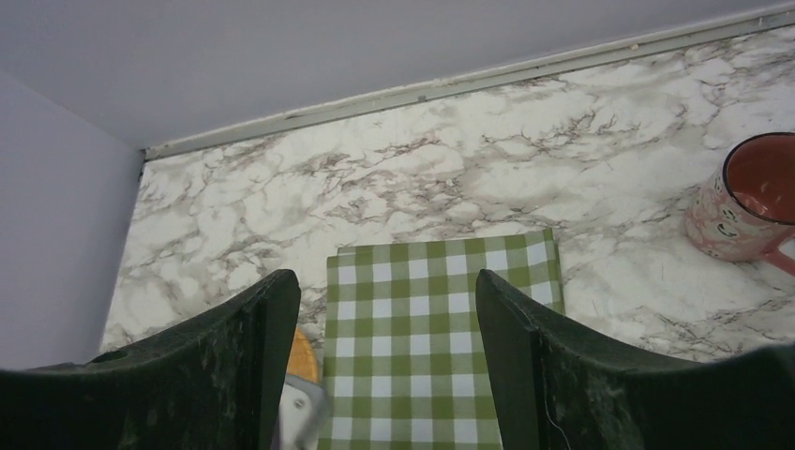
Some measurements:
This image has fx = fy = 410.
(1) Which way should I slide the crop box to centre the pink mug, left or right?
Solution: right
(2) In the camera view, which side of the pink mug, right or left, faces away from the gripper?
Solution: right
